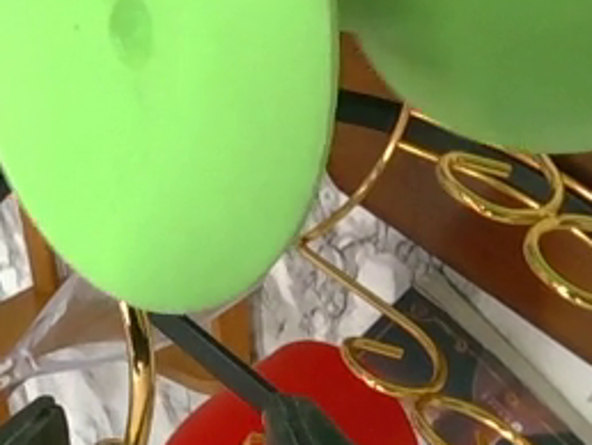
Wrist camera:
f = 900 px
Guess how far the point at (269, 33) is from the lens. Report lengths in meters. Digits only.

0.106

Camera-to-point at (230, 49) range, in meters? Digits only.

0.110

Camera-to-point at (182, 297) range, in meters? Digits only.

0.130

